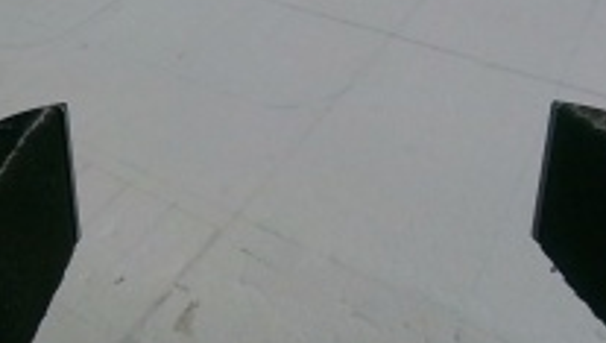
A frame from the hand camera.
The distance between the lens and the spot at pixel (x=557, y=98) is 25.8 cm.
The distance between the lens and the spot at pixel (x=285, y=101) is 25.3 cm.
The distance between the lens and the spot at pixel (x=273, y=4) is 30.8 cm.
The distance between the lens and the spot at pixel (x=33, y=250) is 8.4 cm.
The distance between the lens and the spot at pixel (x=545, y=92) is 26.0 cm.
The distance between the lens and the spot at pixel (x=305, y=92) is 25.8 cm.
